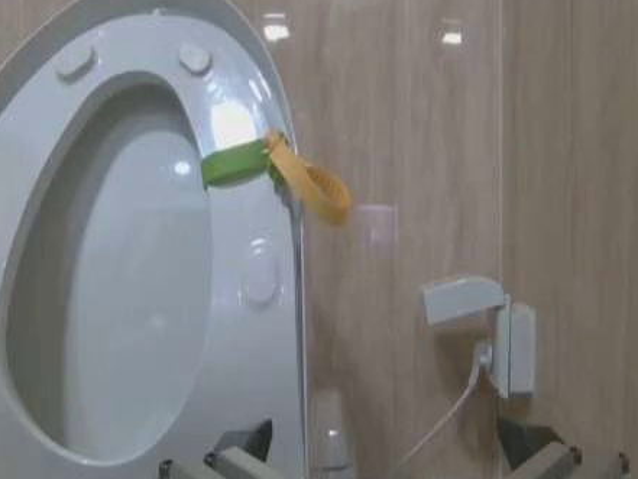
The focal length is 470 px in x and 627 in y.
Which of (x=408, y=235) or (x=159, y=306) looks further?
(x=408, y=235)

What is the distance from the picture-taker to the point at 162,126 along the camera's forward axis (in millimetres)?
556

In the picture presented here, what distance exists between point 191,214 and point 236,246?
102 millimetres

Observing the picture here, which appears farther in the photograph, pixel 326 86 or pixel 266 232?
pixel 326 86

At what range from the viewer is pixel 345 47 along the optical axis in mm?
675

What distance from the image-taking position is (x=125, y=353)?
0.52 metres

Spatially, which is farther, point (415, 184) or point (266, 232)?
point (415, 184)

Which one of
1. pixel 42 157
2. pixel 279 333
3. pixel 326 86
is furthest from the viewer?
pixel 326 86

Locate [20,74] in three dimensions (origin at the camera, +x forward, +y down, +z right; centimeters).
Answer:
(52.1, -12.4, -30.1)

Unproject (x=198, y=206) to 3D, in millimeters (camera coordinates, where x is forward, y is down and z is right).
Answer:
(540, -27, -132)

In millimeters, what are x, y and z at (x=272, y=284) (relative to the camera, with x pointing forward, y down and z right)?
(439, 31, -42)

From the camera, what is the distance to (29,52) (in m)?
0.53

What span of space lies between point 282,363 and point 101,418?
0.694 ft

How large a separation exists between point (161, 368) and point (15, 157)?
214 mm

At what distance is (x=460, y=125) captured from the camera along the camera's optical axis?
0.67 metres

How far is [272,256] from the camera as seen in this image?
0.45 meters

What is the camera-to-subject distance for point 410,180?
679 millimetres

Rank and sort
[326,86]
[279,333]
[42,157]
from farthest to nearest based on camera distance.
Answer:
[326,86], [42,157], [279,333]

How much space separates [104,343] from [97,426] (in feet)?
0.21

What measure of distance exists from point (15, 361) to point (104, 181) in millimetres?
165

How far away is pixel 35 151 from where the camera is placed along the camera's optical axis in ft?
1.68

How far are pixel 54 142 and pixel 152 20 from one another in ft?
0.45

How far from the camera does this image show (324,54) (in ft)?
2.19
